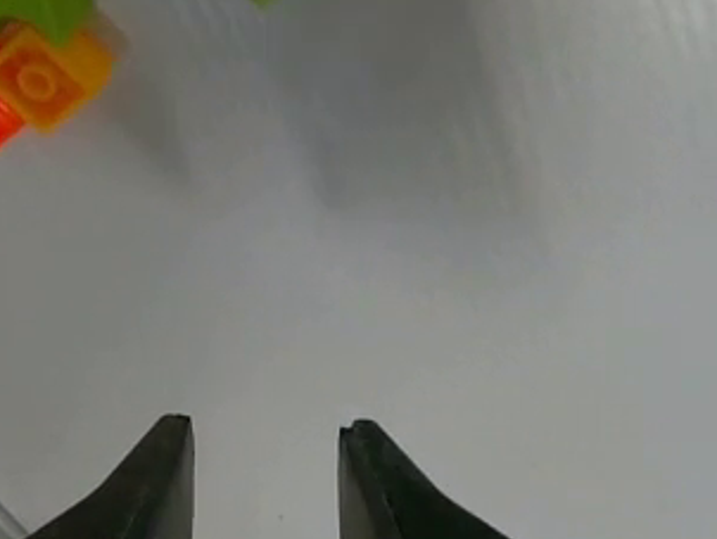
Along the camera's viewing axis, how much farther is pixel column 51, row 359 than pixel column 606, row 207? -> ~0.05 metres
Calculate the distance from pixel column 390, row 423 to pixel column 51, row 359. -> ~0.08 metres
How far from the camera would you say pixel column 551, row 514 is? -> ~0.24 metres
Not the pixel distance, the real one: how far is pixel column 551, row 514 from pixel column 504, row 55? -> ~0.13 metres
